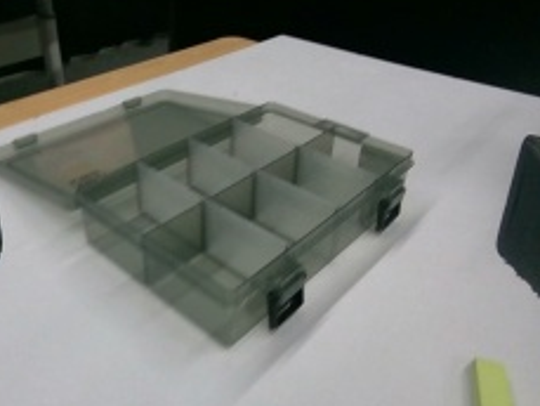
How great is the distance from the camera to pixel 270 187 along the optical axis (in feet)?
1.103

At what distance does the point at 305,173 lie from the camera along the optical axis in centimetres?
37.7

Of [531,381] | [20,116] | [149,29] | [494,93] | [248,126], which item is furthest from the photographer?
[149,29]

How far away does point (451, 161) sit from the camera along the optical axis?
45.5cm

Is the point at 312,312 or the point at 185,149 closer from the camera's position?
the point at 312,312

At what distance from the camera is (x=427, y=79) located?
2.061 ft

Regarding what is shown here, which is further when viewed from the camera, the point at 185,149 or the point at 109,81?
the point at 109,81

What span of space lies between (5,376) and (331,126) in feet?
0.927

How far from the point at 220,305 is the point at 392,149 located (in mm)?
196

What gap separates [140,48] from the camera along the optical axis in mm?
2726

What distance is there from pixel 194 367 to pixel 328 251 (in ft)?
0.361

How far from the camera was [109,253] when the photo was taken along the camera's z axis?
0.312 meters

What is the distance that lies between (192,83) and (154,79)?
7.1cm

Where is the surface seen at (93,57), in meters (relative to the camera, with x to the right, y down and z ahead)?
(-0.912, -0.748, 2.517)

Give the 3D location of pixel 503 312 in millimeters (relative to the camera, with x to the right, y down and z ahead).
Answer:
(130, 61, 307)

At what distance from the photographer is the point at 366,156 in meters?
0.397

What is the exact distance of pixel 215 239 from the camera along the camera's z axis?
31.2 centimetres

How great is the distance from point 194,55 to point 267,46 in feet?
0.341

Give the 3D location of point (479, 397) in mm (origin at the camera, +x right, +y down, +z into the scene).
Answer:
(94, 87, 248)

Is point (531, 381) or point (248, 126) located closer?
point (531, 381)

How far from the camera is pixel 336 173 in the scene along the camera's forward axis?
14.17 inches

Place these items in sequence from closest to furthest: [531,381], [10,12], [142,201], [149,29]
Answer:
[531,381]
[142,201]
[10,12]
[149,29]

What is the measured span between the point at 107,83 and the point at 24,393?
1.441 feet
